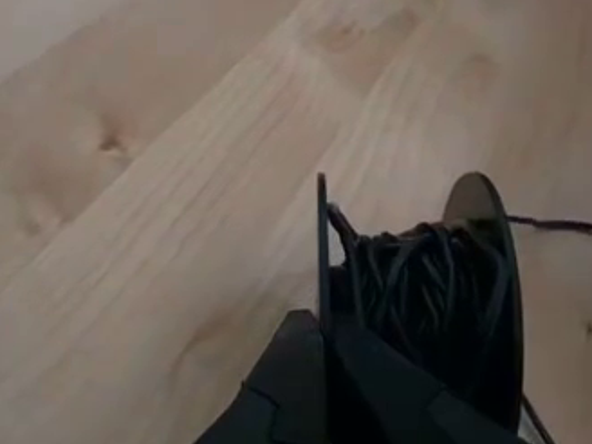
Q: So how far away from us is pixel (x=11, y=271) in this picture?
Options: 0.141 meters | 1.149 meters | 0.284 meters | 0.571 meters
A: 0.141 meters
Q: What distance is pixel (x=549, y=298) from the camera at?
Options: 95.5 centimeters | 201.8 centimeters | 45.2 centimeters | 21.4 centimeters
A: 21.4 centimeters
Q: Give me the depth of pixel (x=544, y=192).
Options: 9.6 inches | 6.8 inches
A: 9.6 inches
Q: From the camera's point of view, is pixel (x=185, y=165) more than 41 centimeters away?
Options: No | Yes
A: No
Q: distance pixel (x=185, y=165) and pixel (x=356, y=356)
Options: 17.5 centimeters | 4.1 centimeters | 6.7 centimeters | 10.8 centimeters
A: 10.8 centimeters
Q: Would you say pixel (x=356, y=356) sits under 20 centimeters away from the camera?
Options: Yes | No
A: Yes
